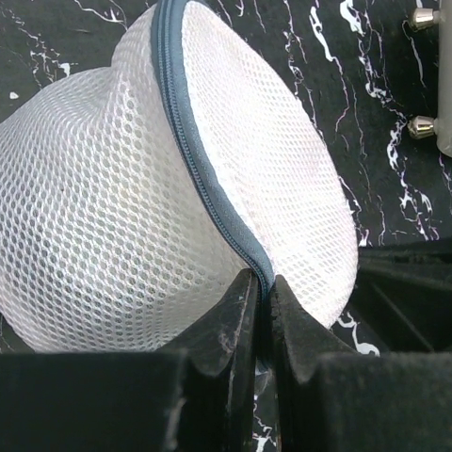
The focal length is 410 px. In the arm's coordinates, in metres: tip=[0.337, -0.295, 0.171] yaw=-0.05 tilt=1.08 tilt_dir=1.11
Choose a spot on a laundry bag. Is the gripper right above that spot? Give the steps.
Laundry bag: at (152, 183)
Spot straight below the gripper: (130, 270)
Gap right in the image ~ -0.036 m (measured in the arm's xy plane; from this camera angle, the point appears right of the landing spot)
Gap up in the image ~ 0.035 m
Image right, in the arm's axes = (cos(yaw), sin(yaw)) = (cos(-0.05), sin(-0.05)) = (0.999, -0.050)
Image up, in the arm's axes = (-sin(yaw), cos(yaw)) = (0.050, 0.999)
Move = gap right * image right + gap up * image up = -0.036 * (0.999, -0.050) + 0.035 * (0.050, 0.999) = (-0.034, 0.037) m
Target = tip + move = (0.337, -0.295) + (-0.034, 0.037) = (0.303, -0.258) m
Length of the move = sqrt((-0.034)**2 + 0.037**2) = 0.050 m
Lined up (within 0.02 m)? 0.050 >= 0.02, so no
